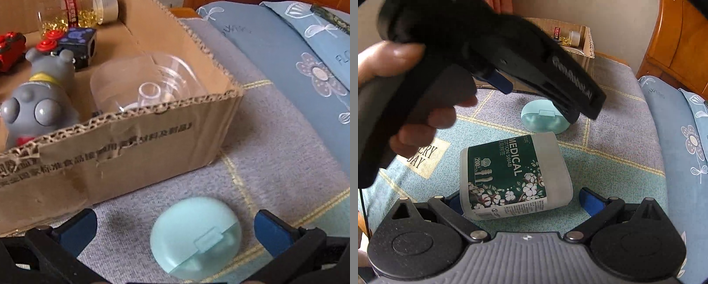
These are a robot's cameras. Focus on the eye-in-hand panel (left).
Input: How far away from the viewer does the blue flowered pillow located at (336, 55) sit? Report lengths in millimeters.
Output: 540
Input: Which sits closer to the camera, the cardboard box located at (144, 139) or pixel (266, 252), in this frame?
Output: cardboard box located at (144, 139)
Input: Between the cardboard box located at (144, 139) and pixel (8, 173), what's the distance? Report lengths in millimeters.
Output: 69
